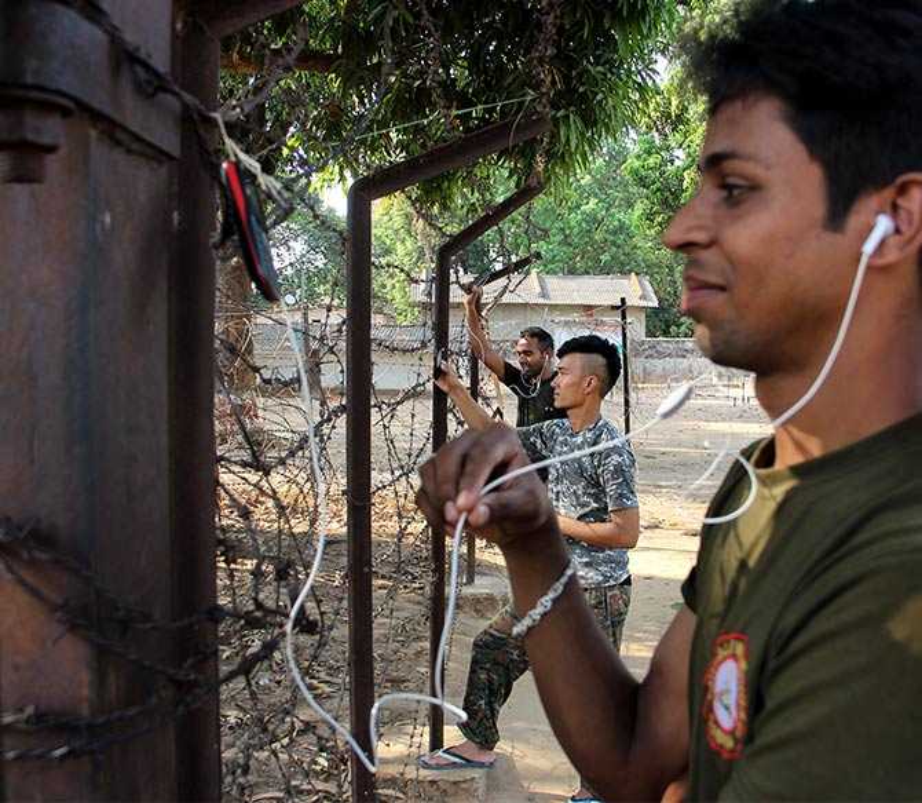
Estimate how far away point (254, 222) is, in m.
1.015
